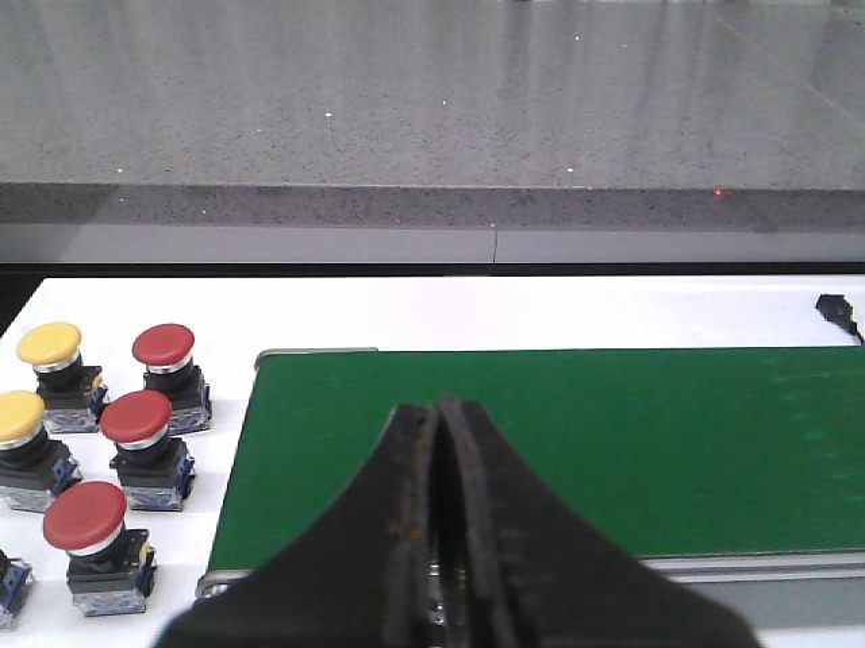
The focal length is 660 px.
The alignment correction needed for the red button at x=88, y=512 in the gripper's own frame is 6.6in left and 5.7in down.
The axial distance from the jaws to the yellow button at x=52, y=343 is 11.8in.
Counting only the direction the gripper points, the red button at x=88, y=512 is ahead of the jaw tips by 7.1in.
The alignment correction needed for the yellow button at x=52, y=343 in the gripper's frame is 9.5in left and 4.2in down.
